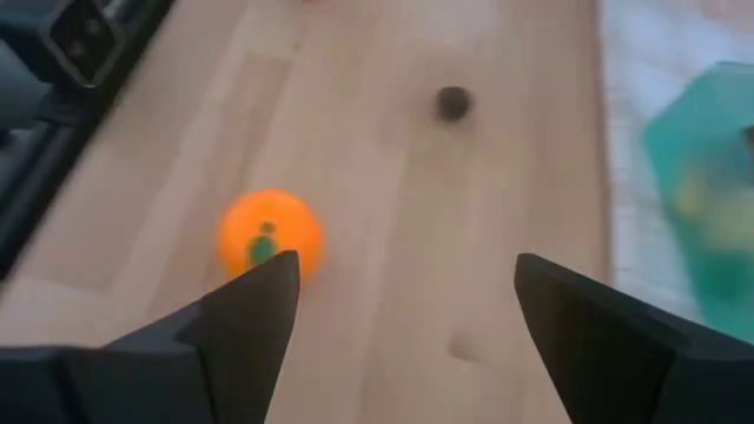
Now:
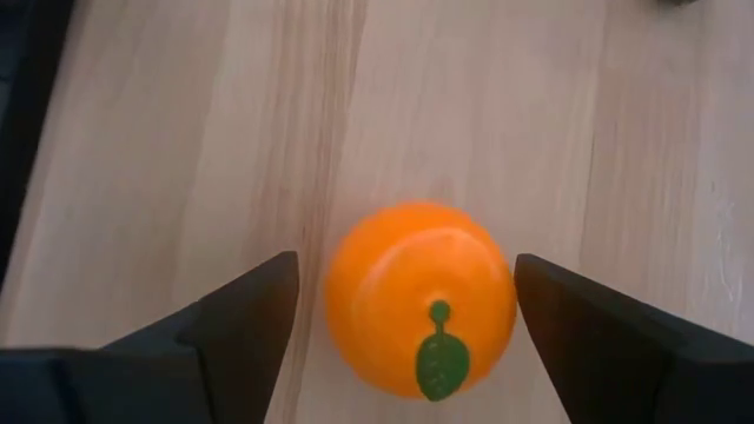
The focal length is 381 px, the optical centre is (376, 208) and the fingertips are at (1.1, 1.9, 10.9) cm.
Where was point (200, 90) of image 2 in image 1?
[176, 142]
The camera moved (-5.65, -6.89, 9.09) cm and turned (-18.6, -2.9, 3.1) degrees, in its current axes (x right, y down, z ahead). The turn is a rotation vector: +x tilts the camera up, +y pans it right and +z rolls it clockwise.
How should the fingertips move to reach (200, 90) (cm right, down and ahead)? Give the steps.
Same point in image 1: (176, 142)
Lens distortion: small
Without the rotation = (176, 142) rotated by (18.6, 2.9, -3.1) degrees = (172, 18)
Parallax in y = 18 - 90 = -72 px
Pixels from centre = 18 - 208 = -190 px
Depth = (focal length * move down - pixels from centre * move ahead) / parallax = (381 * (-6.89) - (-190) * 9.09) / (-72) = (-2625.09 - (-1727.1)) / (-72) = -897.99 / (-72) = 12.5 cm
Right of the camera = (x - centre x) * depth / focal length = (200 - 376) * 12.5 / 381 = -5.8 cm
Down from the camera = (y - centre y) * depth / focal length = (90 - 208) * 12.5 / 381 = -3.9 cm
From the fingertips = (right, down, depth) - fingertips = (-5.8, -3.9, 12.5) - (1.1, 1.9, 10.9) = (-6.9, -5.8, 1.6) cm
If I closed now, would that point be between the fingertips? no
